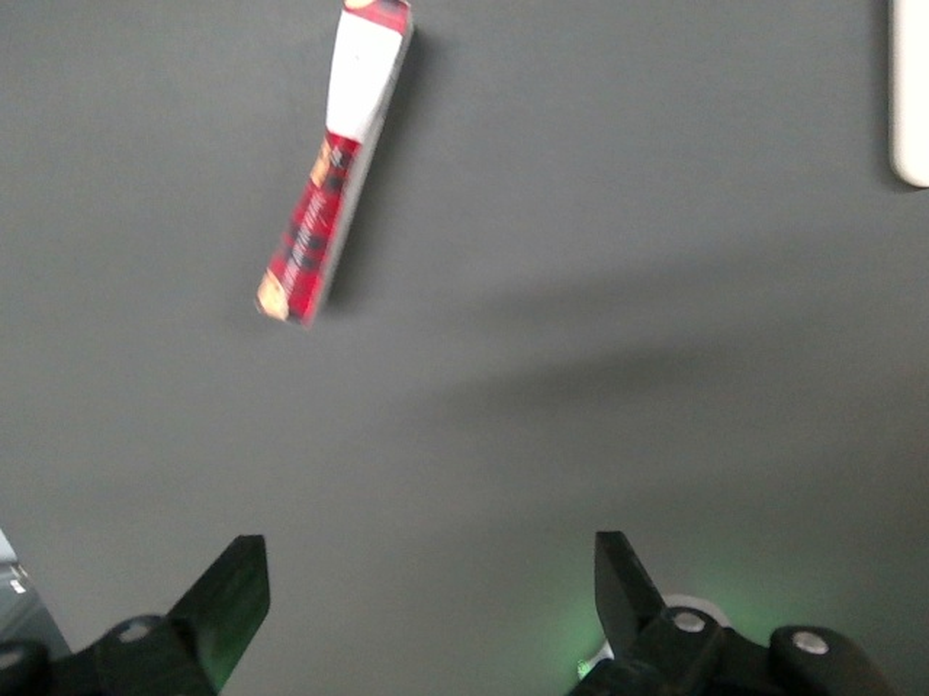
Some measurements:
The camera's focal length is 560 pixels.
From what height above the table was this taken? approximately 49.4cm
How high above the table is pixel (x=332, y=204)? approximately 8.2cm
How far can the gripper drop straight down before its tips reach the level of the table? approximately 35.8cm
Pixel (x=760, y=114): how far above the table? approximately 0.0cm
